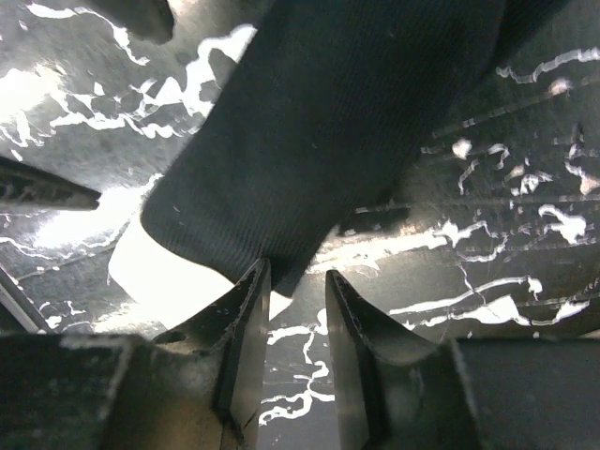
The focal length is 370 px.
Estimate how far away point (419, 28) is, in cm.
11.0
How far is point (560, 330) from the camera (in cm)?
16.7
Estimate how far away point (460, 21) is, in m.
0.111
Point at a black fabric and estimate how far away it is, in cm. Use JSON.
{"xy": [340, 84], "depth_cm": 12.3}
